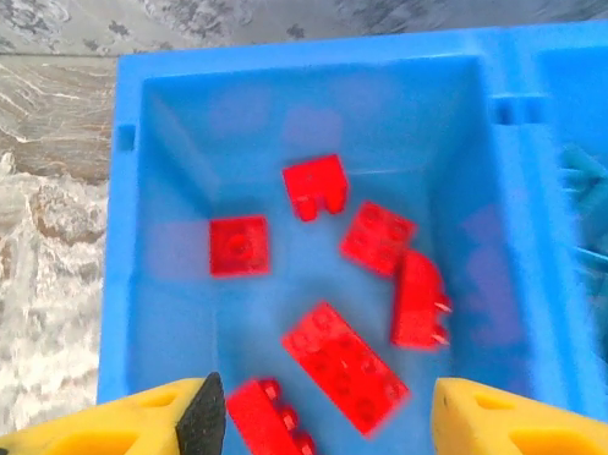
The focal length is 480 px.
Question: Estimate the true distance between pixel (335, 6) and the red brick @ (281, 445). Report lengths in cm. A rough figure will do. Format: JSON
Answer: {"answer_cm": 24}

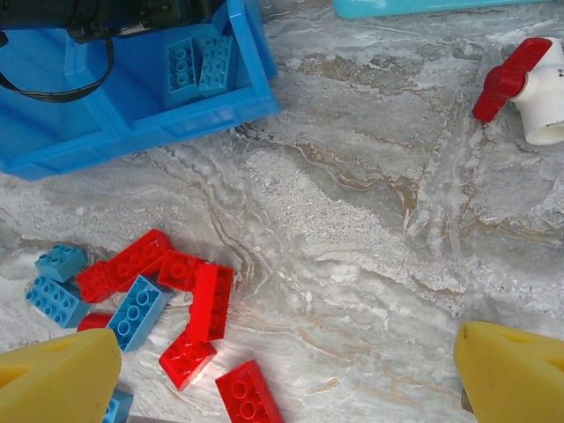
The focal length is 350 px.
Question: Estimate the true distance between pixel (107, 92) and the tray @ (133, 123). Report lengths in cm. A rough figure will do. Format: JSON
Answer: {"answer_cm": 4}

